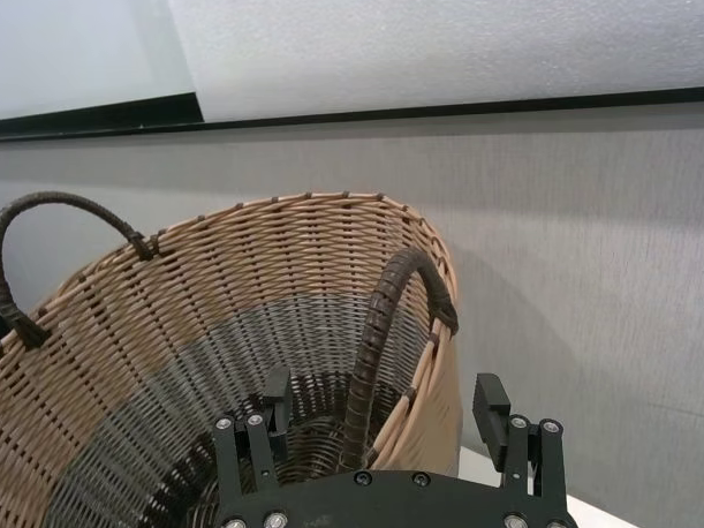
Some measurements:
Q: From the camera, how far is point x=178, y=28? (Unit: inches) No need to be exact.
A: approx. 26 inches
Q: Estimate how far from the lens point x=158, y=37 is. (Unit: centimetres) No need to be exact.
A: approx. 72 centimetres
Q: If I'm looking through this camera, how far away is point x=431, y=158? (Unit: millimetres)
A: approx. 545 millimetres
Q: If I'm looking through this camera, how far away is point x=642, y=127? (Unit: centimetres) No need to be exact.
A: approx. 41 centimetres
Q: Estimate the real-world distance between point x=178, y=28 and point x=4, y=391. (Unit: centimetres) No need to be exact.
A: approx. 53 centimetres
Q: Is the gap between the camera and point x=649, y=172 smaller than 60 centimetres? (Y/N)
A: Y
